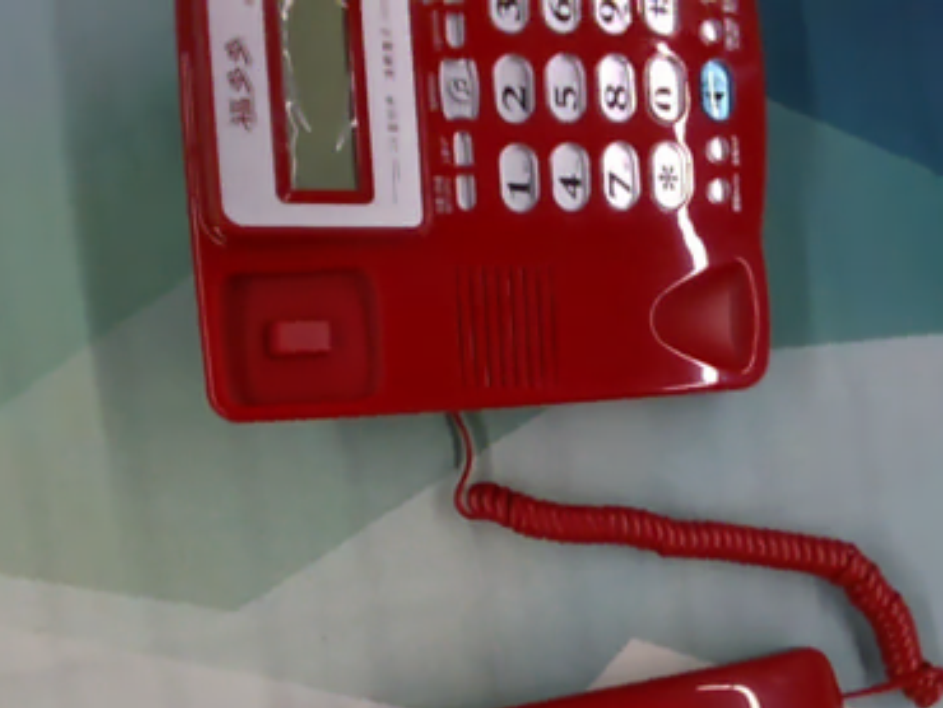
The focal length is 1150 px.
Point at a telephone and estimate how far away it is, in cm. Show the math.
Position in the image: (475, 166)
Endpoints: (190, 211), (763, 198)
Size in the image = sqrt((763 - 190)^2 + (211 - 198)^2) = 573 px
Actual size ≈ 20.5 cm
Depth = focal length * actual size / size in the image = 1150 * 20.5 / 573 = 41.1 cm
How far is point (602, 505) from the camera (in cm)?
44.8
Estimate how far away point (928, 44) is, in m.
0.450
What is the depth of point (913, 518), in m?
0.452
